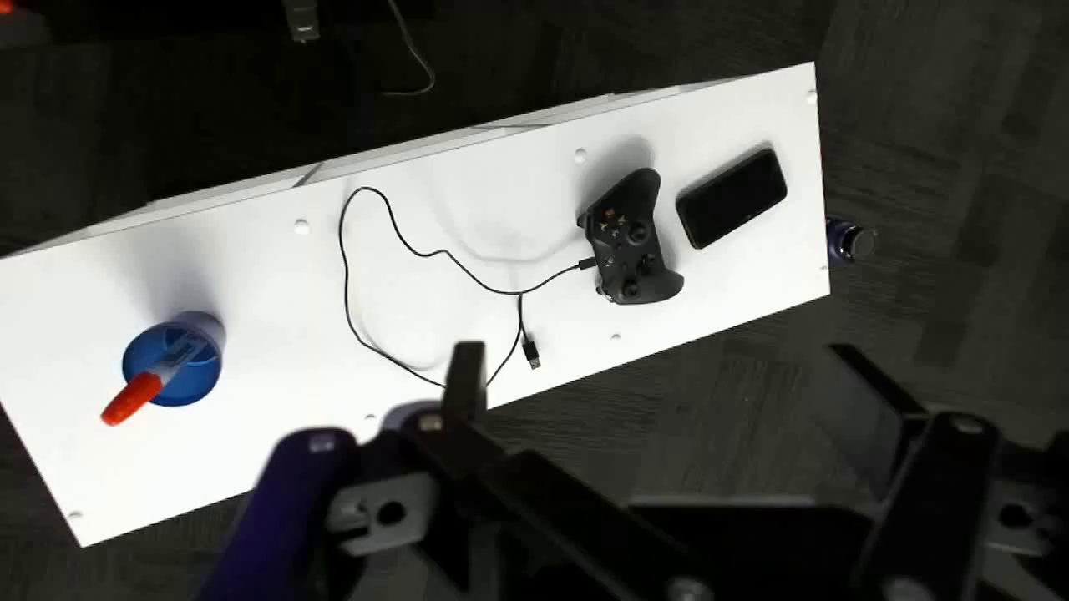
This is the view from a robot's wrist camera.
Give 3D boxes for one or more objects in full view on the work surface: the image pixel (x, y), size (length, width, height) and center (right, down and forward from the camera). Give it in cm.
1. blue cup: [201, 373]; [7.7, 7.3, 7.8]; [-32.3, 4.7, 57.5] cm
2. black game controller: [620, 228]; [14.3, 9.7, 5.4]; [10.2, -6.5, 68.8] cm

